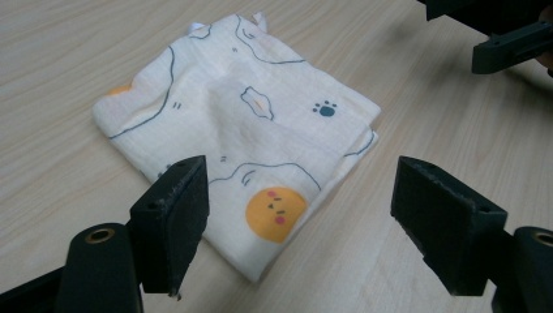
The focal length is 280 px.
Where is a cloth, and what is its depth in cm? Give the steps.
Pixel: (241, 131)
Edge pixels: (156, 58), (322, 201)
Size in the image = sqrt((322 - 156)^2 + (201 - 58)^2) = 219 px
Real size ≈ 14.4 cm
Distance from the camera = focal length * real size / size in the image = 280 * 14.4 / 219 = 18.4 cm
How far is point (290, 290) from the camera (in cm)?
15.2
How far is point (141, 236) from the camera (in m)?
0.066
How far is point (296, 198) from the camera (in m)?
0.170
